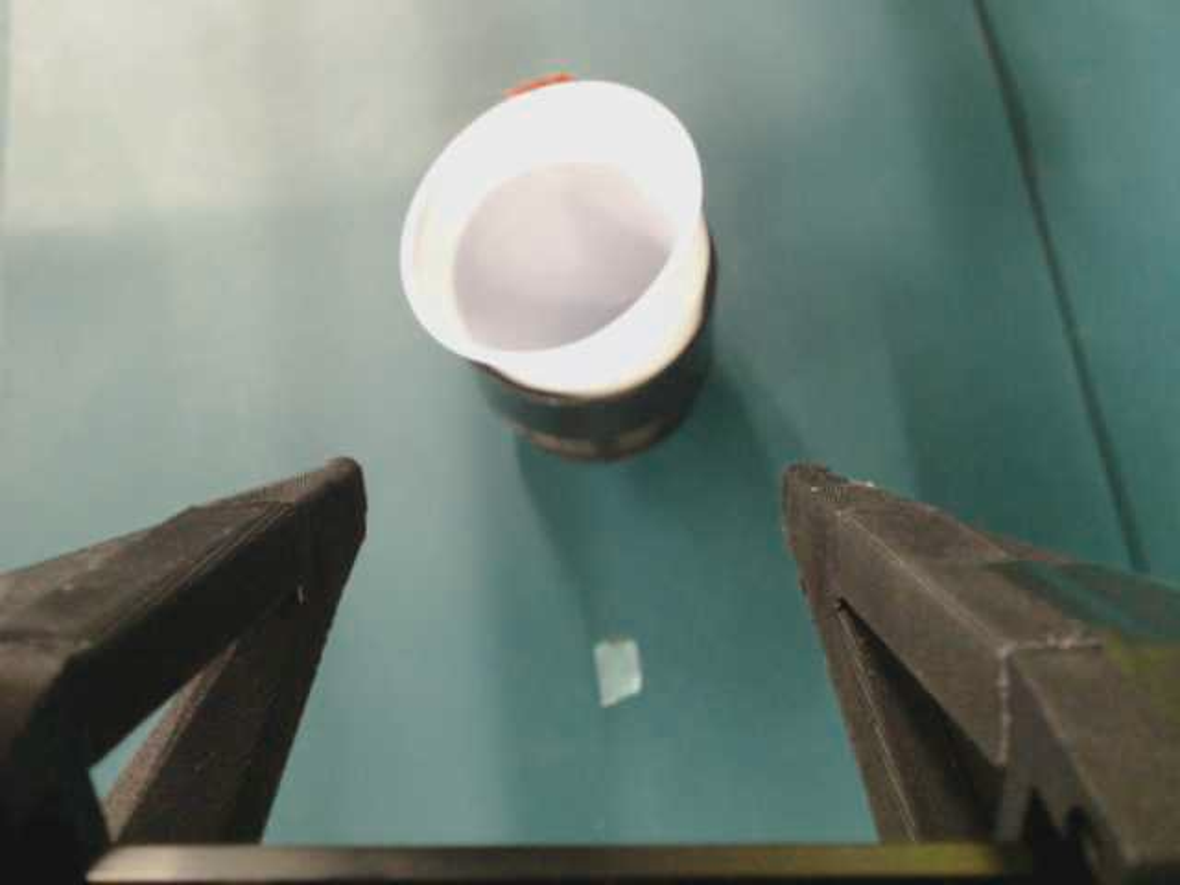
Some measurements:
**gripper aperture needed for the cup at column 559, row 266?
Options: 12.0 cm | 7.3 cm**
7.3 cm

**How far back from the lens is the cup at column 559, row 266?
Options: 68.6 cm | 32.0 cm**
32.0 cm

